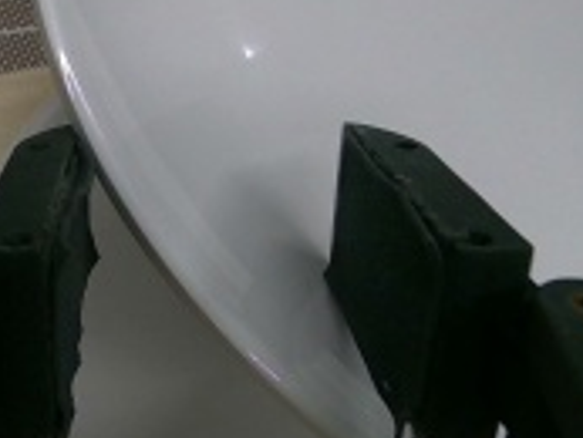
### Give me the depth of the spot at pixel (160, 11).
10.8cm

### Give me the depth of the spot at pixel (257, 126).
11.4cm

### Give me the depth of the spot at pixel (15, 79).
18.2cm

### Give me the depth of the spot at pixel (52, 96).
18.5cm

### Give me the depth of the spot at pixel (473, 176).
14.4cm

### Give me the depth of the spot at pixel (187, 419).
16.0cm

